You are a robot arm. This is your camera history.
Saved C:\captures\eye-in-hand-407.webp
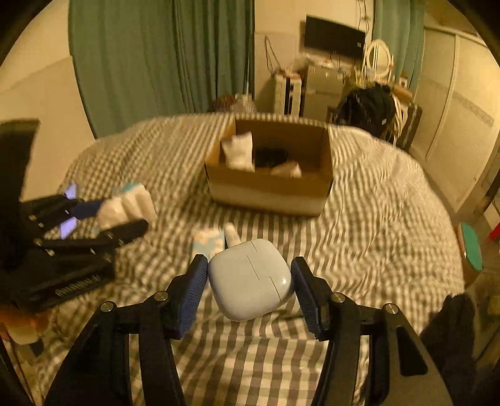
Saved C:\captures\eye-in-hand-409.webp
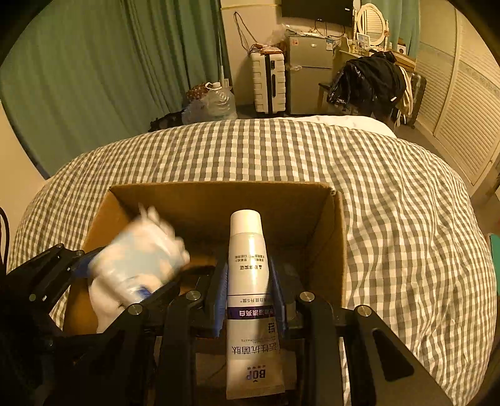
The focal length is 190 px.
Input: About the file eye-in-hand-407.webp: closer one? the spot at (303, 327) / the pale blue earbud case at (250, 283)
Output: the pale blue earbud case at (250, 283)
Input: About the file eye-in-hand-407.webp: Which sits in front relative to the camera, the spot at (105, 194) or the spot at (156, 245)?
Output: the spot at (156, 245)
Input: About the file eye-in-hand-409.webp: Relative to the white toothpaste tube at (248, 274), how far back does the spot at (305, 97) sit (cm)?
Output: 142.2 cm
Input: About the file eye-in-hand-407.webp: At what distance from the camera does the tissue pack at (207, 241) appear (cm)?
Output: 30.7 cm
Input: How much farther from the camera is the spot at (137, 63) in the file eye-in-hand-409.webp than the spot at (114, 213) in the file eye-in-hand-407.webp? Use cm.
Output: 116.7 cm
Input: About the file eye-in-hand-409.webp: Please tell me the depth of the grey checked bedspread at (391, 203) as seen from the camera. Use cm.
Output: 22.7 cm
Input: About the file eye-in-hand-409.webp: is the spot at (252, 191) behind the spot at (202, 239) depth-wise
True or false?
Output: false
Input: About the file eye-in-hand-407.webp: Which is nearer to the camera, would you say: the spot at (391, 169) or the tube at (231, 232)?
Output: the tube at (231, 232)
